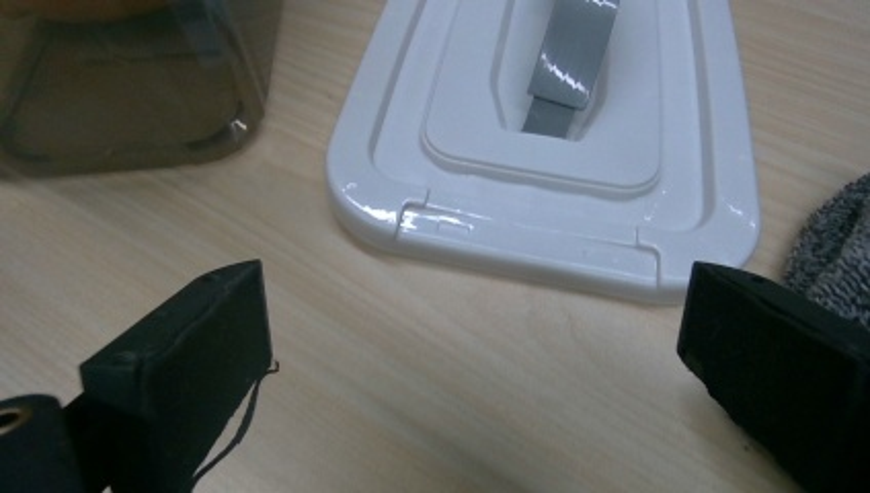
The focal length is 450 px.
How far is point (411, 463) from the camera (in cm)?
13.6
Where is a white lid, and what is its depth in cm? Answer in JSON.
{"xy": [589, 210], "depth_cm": 17.6}
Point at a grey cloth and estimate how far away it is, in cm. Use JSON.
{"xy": [829, 259], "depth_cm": 14.7}
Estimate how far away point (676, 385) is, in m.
0.146
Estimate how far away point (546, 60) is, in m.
0.175
